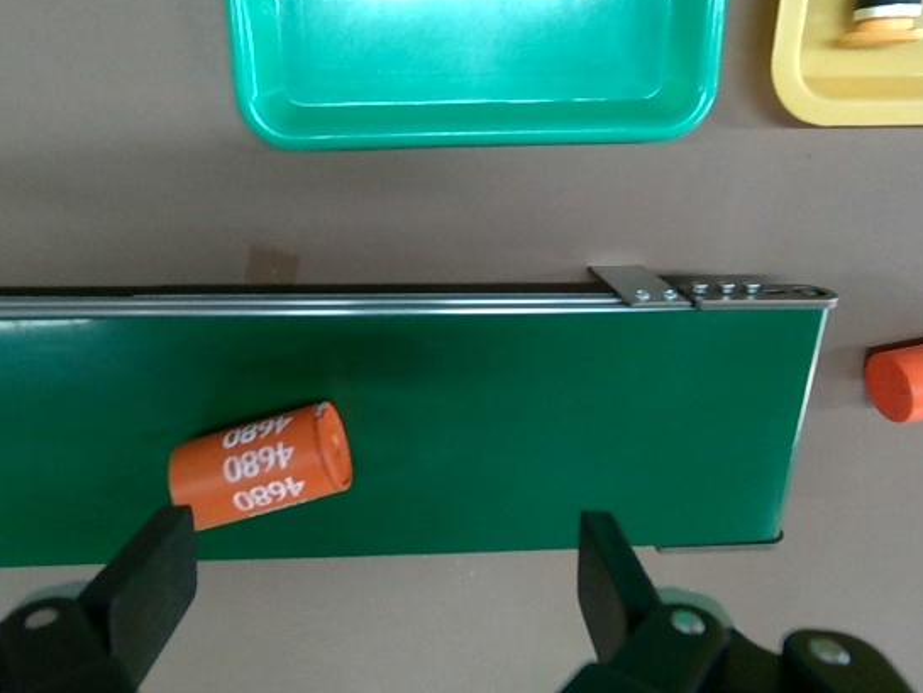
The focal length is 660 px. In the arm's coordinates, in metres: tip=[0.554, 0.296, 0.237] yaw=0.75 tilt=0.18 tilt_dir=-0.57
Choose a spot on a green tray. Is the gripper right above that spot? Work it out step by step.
Green tray: at (407, 11)
Going straight down, the gripper lands at: (394, 307)
Error right in the image ~ 0.011 m
Error up in the image ~ 0.145 m
Image right, in the arm's axes = (cos(yaw), sin(yaw)) = (cos(0.75), sin(0.75)) = (0.732, 0.682)
Image up, in the arm's axes = (-sin(yaw), cos(yaw)) = (-0.682, 0.732)
Move = error right * image right + error up * image up = 0.011 * (0.732, 0.682) + 0.145 * (-0.682, 0.732) = (-0.091, 0.114) m
Target = tip + move = (0.554, 0.296) + (-0.091, 0.114) = (0.463, 0.410) m
Length of the move = sqrt((-0.091)**2 + 0.114**2) = 0.146 m
Lined up (within 0.02 m)? 0.146 >= 0.02, so no
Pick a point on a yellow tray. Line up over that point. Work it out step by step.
Yellow tray: at (915, 83)
Going straight down, the gripper lands at: (394, 307)
Error right in the image ~ 0.300 m
Error up in the image ~ 0.105 m
Image right, in the arm's axes = (cos(yaw), sin(yaw)) = (cos(0.75), sin(0.75)) = (0.732, 0.682)
Image up, in the arm's axes = (-sin(yaw), cos(yaw)) = (-0.682, 0.732)
Move = error right * image right + error up * image up = 0.300 * (0.732, 0.682) + 0.105 * (-0.682, 0.732) = (0.148, 0.281) m
Target = tip + move = (0.554, 0.296) + (0.148, 0.281) = (0.702, 0.577) m
Length of the move = sqrt(0.148**2 + 0.281**2) = 0.318 m
Lined up before moving (within 0.02 m)? 0.318 >= 0.02, so no
